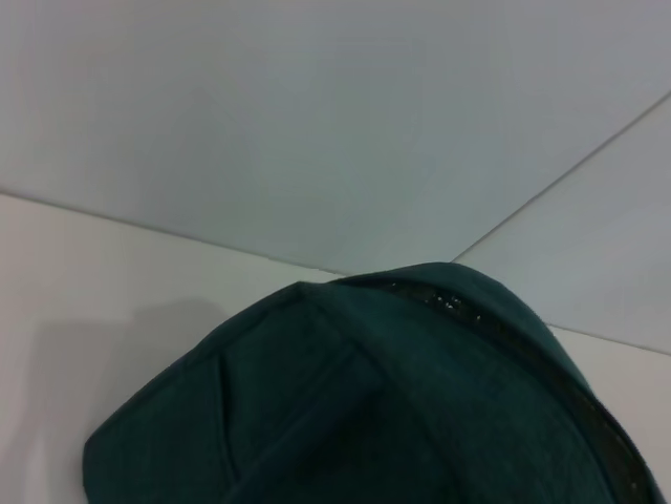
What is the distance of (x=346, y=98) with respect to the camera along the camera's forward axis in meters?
0.350

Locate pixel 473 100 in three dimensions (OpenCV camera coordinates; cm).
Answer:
(8.3, -8.8, 36.6)

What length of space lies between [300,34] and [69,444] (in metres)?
0.230

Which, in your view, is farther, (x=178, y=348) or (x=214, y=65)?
(x=178, y=348)

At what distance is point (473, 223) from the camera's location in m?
0.473

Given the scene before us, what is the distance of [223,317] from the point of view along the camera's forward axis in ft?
1.384

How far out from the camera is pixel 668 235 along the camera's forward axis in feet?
1.757

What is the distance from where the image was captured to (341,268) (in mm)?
502

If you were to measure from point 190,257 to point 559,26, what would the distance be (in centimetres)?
26.4

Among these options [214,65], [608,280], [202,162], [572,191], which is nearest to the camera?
[214,65]

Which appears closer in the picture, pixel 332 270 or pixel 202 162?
pixel 202 162

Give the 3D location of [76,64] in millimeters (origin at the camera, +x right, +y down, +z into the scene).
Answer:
(-120, -90, 307)

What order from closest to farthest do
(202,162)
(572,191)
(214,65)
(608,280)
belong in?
(214,65) < (202,162) < (572,191) < (608,280)

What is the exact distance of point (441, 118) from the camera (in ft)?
1.229

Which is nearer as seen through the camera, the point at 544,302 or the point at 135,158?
the point at 135,158

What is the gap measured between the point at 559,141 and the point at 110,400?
0.309m

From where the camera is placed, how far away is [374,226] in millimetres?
458

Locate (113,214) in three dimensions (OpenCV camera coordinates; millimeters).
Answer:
(-135, -25, 403)

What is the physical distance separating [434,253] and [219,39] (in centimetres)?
25.9

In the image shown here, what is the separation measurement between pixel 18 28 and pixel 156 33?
0.059 meters

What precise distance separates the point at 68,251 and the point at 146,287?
49 mm

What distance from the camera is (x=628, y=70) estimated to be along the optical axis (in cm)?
36.6

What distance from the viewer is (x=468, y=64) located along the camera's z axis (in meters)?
0.344
